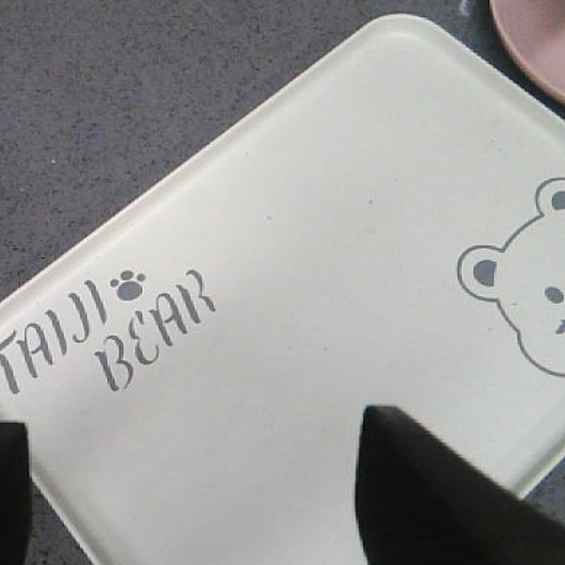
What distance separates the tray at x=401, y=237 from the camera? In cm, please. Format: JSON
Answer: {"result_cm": 43.2}
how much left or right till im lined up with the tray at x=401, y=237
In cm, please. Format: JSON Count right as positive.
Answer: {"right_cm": 13.2}
